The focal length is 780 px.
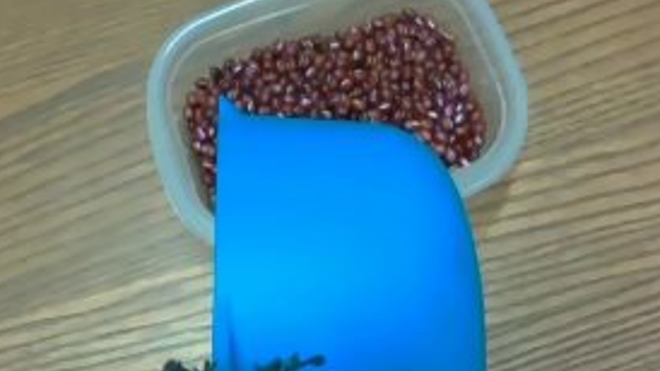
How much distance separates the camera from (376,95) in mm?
371

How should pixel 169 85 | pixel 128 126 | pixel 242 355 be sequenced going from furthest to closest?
1. pixel 128 126
2. pixel 169 85
3. pixel 242 355

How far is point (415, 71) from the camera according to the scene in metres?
0.374

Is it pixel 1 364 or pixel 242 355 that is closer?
pixel 242 355

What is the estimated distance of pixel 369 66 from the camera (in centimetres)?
37.5

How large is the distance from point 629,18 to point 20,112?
1.095 feet

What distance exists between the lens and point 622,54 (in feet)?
1.385

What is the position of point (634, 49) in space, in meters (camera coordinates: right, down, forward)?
(0.159, -0.072, 0.423)

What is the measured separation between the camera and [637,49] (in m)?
0.423

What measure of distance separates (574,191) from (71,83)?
0.271 m

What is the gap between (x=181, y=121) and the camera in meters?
0.357

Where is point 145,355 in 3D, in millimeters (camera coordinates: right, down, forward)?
(-91, 82, 381)

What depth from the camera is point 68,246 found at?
0.395m

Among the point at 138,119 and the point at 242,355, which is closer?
the point at 242,355

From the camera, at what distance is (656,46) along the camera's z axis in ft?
1.389

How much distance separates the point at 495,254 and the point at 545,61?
10.8 cm

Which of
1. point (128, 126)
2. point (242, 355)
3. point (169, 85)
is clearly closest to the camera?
point (242, 355)

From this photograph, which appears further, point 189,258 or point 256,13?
point 189,258

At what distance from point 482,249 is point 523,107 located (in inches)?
3.36

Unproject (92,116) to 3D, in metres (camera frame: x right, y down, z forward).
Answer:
(-0.130, -0.038, 0.414)

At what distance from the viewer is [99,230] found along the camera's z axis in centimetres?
39.7

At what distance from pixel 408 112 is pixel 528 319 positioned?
0.114m

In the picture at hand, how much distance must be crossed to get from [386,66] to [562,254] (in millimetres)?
125
